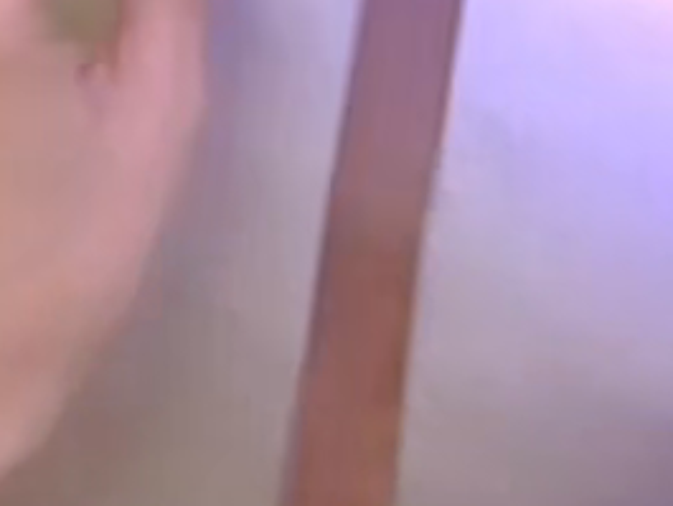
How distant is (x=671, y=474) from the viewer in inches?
14.21

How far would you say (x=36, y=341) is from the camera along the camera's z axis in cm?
30.8

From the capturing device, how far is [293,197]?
361mm

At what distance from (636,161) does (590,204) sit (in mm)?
13

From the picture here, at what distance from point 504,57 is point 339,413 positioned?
0.085 metres

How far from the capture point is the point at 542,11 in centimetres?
35.2

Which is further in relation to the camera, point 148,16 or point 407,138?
point 407,138

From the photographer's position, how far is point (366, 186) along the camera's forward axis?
356mm

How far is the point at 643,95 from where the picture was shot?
353 mm

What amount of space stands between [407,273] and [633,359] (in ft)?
0.170

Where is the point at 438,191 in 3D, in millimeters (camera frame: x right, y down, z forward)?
(22, -13, 357)

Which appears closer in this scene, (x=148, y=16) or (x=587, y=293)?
(x=148, y=16)

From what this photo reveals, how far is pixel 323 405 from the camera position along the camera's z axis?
0.364 metres

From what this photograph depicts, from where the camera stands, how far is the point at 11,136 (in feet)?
0.924

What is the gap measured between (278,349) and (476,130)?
2.57 inches

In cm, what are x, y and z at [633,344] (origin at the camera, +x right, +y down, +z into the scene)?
(6.4, 2.0, 35.9)

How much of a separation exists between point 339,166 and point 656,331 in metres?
0.077

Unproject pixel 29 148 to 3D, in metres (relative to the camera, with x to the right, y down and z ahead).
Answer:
(-0.054, -0.018, 0.285)

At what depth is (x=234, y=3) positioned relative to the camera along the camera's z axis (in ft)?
1.166

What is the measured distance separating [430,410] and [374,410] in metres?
0.012
